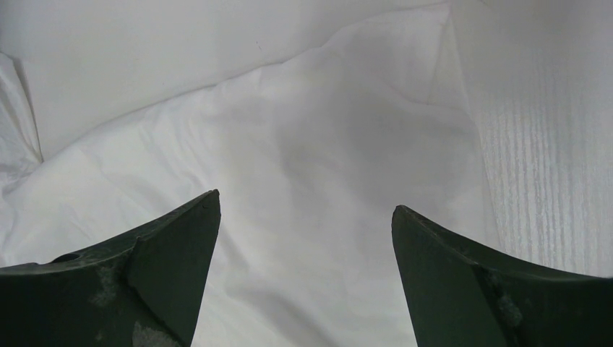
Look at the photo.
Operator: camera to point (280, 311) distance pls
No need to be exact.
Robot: 24 cm.
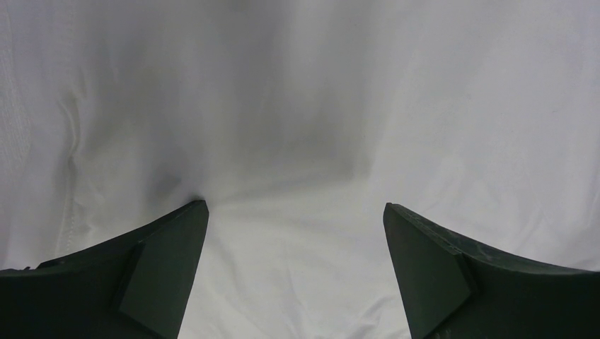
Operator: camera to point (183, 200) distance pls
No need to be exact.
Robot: 14 cm.
